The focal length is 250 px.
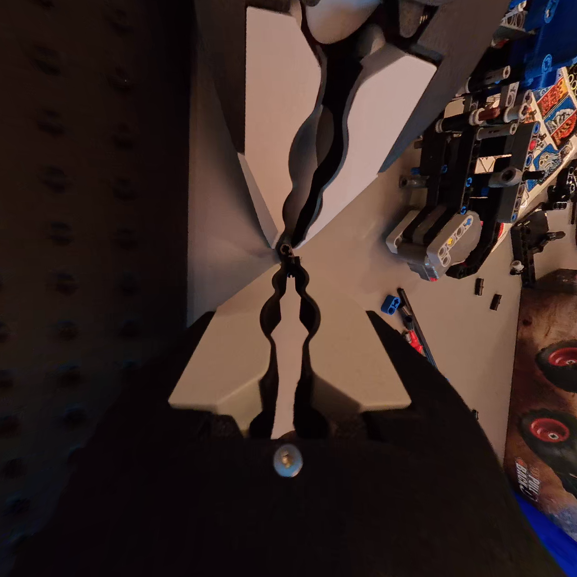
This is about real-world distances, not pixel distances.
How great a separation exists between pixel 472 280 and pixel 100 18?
11.55 inches

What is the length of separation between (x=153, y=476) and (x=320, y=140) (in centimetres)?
15.8

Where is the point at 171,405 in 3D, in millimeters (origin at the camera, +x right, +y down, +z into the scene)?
(-29, 30, 64)

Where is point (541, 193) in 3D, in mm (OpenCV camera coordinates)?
(247, -92, 240)

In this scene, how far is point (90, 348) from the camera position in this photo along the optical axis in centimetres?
11.9

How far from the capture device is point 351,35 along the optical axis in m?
0.093

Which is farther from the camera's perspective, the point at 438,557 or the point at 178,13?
the point at 178,13

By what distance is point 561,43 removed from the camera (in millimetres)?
121

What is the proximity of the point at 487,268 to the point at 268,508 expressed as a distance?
0.903 ft

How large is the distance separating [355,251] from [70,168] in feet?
0.527

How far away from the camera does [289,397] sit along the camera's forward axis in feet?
0.608

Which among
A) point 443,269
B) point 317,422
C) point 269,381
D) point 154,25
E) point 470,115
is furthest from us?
point 317,422

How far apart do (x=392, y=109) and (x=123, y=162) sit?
0.372ft

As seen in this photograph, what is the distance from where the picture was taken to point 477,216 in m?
0.159

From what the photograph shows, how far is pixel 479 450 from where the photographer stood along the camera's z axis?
0.179 feet

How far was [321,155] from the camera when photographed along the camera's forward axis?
140mm

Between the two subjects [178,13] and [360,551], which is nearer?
[360,551]

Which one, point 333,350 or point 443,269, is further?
point 443,269

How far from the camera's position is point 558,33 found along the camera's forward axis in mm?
122

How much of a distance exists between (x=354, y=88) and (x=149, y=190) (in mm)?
95

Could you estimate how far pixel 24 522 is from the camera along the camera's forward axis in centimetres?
12.2

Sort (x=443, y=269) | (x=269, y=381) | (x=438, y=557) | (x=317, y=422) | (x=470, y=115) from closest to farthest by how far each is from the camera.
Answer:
(x=438, y=557), (x=269, y=381), (x=470, y=115), (x=443, y=269), (x=317, y=422)

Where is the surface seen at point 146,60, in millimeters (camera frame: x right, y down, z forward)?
(-60, -97, 106)
